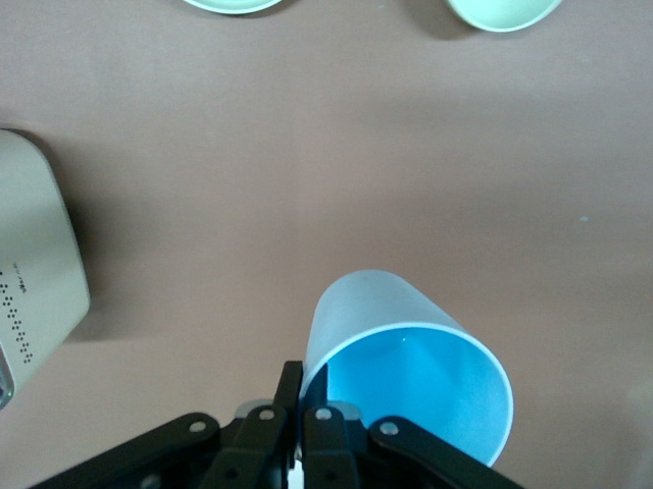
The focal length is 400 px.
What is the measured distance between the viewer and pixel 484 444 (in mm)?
143

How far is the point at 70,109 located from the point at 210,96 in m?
0.153

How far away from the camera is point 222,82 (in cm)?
43.1

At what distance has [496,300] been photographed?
0.577 m

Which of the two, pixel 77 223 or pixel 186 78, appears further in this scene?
pixel 77 223

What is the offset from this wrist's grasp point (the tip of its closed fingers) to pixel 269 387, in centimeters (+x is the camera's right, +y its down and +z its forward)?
(-8.2, 15.3, 44.7)

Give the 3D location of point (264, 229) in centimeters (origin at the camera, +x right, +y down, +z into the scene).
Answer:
(-8.3, -2.4, 50.4)

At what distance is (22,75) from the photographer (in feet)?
1.356

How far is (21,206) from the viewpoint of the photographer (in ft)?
1.269

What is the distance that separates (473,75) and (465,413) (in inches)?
16.01

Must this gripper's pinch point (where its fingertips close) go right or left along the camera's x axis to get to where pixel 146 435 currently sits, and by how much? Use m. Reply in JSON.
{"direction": "left", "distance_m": 0.039}

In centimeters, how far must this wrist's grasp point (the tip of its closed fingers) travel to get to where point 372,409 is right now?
4.5

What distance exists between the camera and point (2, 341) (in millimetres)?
354

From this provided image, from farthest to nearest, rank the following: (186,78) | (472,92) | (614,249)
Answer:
(614,249) → (472,92) → (186,78)

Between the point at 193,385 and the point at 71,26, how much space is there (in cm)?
48.1

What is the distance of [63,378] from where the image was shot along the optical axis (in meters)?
0.574

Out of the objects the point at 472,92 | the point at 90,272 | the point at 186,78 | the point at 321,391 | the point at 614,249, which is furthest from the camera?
the point at 614,249

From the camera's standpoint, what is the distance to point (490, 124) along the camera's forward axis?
47.2 cm

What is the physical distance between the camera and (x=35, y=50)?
0.405 metres

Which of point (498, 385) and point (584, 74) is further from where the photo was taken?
point (584, 74)

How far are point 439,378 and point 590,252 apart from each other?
0.494 metres

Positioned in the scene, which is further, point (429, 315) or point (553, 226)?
point (553, 226)

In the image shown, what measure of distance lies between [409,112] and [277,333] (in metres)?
0.347

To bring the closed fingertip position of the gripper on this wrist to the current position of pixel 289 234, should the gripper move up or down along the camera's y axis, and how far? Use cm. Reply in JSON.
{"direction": "up", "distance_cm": 8.0}

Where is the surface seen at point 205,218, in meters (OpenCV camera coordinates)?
(-0.155, -0.038, 0.493)

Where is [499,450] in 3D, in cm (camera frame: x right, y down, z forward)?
(5.9, 7.0, 13.6)

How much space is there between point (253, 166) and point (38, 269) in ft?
0.820
